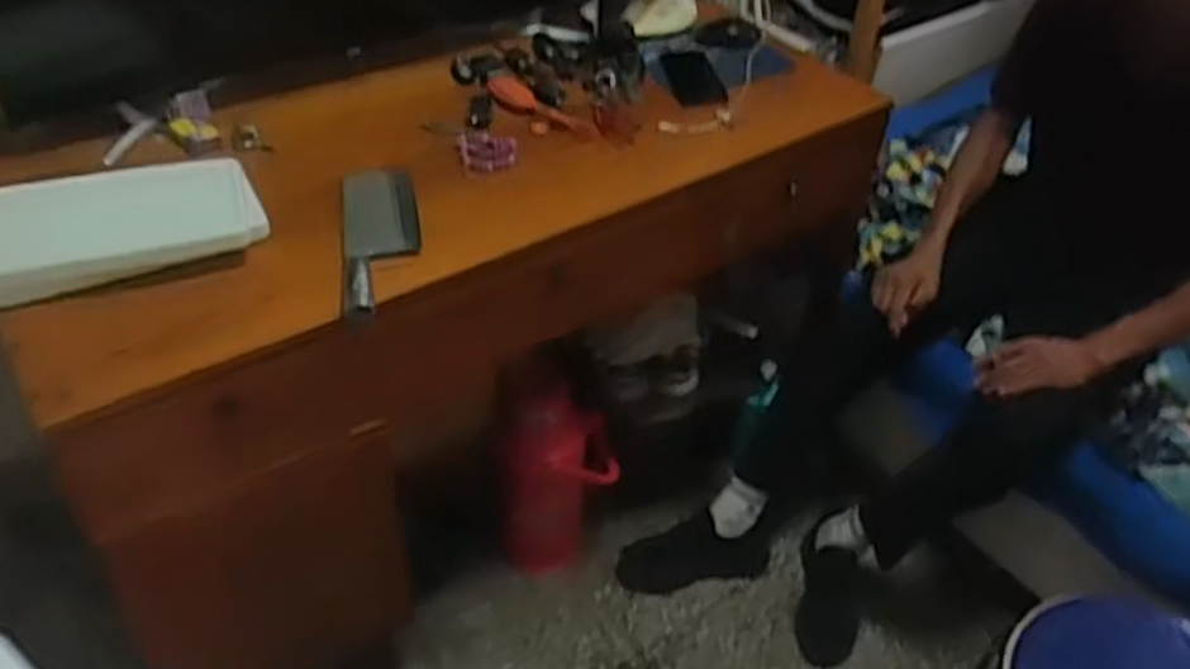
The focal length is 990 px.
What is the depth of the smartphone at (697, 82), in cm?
151.9
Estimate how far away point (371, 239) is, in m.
1.160
